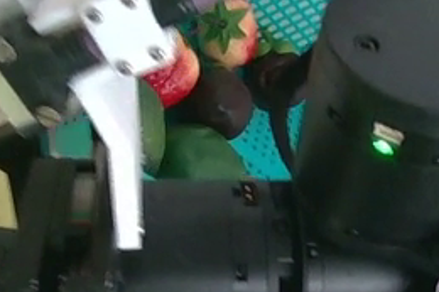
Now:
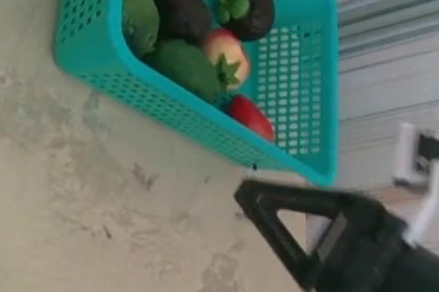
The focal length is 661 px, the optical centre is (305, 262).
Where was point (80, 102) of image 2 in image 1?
out of view
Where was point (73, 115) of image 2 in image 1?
out of view
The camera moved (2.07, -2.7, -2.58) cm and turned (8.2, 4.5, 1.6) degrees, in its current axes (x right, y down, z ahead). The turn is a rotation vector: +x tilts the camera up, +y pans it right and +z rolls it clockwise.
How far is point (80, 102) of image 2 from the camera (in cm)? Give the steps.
In image 1: out of view, so can't triangulate
Depth by eye ≈ 56.8 cm
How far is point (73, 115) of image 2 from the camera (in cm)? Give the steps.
In image 1: out of view, so can't triangulate
Depth by eye ≈ 56.0 cm
